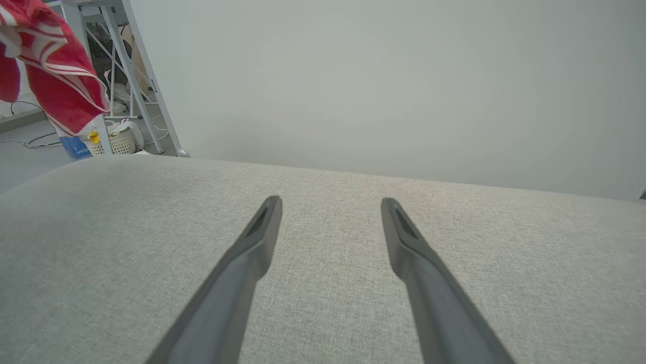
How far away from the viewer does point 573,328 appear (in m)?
0.16

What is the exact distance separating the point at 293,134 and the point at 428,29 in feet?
1.08

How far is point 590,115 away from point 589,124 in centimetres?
1.5

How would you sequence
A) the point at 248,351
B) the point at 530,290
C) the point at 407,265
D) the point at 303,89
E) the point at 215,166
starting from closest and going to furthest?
the point at 407,265, the point at 248,351, the point at 530,290, the point at 215,166, the point at 303,89

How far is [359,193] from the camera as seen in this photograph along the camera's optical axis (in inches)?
12.11

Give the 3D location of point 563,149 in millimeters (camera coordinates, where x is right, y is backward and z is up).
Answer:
(416, -409, 53)

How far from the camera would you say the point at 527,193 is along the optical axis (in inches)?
11.97

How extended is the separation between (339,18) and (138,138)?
1.28 metres

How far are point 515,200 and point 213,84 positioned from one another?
61.9 cm

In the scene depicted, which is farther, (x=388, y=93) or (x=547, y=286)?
(x=388, y=93)

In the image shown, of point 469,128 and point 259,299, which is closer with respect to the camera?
point 259,299

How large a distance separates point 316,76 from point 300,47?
0.06m

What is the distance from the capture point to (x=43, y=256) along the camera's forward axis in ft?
0.76

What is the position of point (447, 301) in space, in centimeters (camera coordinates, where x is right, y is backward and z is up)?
(3.3, -6.3, -3.1)

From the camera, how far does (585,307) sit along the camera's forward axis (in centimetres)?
17.2

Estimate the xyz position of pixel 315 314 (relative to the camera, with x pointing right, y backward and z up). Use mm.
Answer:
(-4, -177, -96)

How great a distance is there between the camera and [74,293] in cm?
19.4

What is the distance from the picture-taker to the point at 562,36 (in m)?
0.34

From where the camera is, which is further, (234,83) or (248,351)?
(234,83)

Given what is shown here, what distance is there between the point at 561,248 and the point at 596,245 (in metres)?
0.04

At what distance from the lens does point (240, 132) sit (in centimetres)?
62.6

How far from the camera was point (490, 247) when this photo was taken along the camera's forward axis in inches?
8.85

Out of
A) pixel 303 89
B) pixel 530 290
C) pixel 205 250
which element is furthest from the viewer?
pixel 303 89
